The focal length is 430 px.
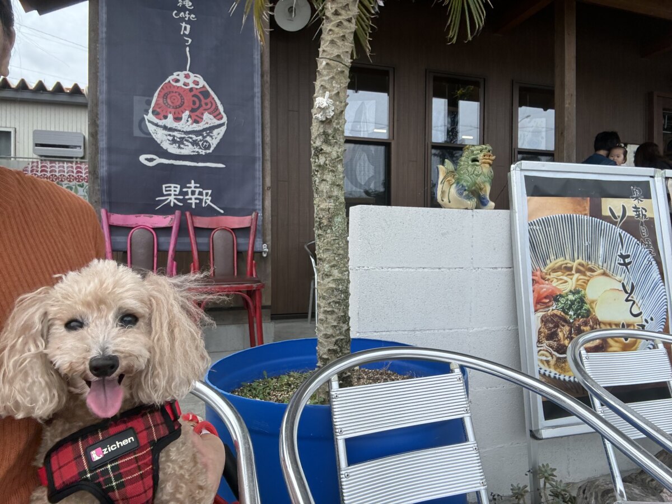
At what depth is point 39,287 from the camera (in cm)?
86

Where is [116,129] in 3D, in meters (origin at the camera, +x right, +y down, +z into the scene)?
(-1.77, -0.99, 3.47)

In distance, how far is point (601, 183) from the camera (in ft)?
8.20

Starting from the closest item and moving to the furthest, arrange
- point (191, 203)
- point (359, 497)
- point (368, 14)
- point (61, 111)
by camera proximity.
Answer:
point (359, 497), point (368, 14), point (191, 203), point (61, 111)

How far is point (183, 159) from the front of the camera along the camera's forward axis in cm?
363

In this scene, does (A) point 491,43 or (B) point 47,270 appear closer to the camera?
(B) point 47,270

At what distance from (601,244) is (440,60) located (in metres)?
3.66

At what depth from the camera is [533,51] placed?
18.6ft

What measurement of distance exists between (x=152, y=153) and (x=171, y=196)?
38 centimetres

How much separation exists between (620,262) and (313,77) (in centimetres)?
363

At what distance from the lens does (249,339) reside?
379 centimetres

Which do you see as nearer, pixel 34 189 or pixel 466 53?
pixel 34 189

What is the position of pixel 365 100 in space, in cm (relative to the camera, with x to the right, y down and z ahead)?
(36, -180, 514)

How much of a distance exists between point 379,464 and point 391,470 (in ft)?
0.13

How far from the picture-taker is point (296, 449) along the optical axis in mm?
960

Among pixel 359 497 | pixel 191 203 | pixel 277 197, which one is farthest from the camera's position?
pixel 277 197

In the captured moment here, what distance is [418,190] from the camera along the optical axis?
5301 millimetres

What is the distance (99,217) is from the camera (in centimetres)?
348

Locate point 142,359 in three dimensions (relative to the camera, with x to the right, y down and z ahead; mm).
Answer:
(-365, 203, 814)

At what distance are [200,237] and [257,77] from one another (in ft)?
4.84

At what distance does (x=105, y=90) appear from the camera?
11.2ft

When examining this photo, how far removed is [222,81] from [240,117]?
328 mm

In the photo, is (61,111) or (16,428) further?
(61,111)
